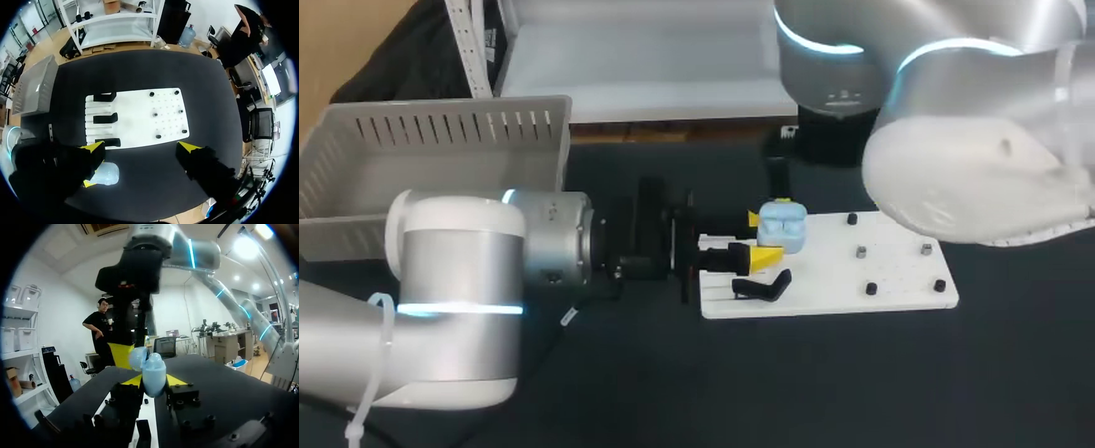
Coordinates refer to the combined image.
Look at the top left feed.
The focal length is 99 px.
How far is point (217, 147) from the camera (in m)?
0.27
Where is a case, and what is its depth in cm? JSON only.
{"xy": [106, 174], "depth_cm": 9.4}
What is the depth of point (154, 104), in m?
0.28
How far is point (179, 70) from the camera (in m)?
0.33
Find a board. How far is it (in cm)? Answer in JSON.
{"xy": [141, 117], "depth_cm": 26.6}
